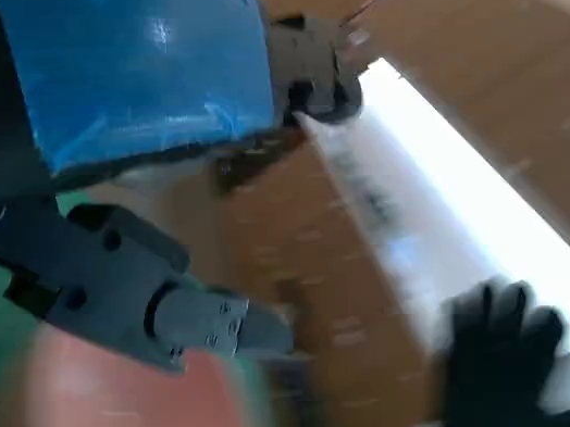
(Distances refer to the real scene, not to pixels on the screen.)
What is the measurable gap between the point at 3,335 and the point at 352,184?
231.3 centimetres

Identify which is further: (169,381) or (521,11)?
(521,11)

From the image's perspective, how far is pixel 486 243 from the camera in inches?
76.95

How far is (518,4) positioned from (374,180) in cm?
117.5

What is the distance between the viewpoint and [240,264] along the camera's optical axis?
8.356 feet

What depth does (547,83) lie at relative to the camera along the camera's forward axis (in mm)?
1901

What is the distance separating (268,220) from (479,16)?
164.0cm

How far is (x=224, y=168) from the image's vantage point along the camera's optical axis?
3.122 m

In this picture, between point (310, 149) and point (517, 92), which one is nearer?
point (517, 92)

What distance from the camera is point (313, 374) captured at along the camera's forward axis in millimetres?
1972

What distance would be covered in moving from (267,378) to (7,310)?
1488 mm

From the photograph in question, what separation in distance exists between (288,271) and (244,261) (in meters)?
0.334

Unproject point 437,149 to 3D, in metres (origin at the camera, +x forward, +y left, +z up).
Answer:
(2.335, -0.836, 0.351)

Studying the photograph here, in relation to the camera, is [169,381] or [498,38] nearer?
[169,381]

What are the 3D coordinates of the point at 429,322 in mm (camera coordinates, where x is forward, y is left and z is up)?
(1836, -620, -468)

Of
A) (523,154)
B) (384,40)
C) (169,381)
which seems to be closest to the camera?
(169,381)

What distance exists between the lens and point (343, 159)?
2.720 m

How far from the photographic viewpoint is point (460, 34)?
232.9 centimetres

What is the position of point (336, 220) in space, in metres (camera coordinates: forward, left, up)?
(2.368, -0.286, -0.036)

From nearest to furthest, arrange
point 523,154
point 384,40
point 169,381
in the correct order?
1. point 169,381
2. point 523,154
3. point 384,40

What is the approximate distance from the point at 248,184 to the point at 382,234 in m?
1.056

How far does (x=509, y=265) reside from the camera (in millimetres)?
1853

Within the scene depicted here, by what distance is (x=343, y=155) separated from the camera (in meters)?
2.742
